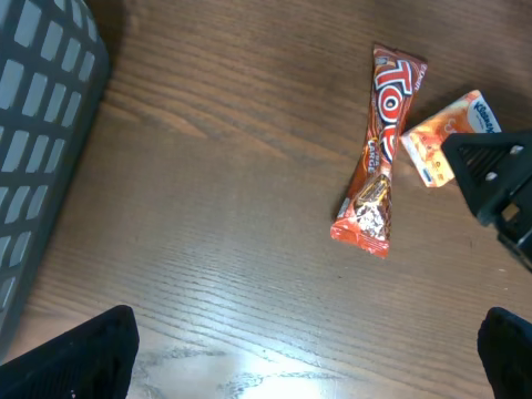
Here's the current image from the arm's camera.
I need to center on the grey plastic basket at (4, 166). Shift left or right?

Left.

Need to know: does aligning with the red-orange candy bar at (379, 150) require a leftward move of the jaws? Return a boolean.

False

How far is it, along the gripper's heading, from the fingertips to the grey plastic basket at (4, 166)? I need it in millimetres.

About 129 mm.

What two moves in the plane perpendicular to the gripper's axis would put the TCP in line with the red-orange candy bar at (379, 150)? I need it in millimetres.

63 mm to the right, 25 mm down.

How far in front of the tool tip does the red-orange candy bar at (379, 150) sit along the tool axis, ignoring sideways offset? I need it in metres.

About 0.225 m.

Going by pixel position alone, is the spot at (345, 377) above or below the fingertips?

Below.

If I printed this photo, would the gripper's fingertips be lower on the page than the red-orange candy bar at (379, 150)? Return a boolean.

True.

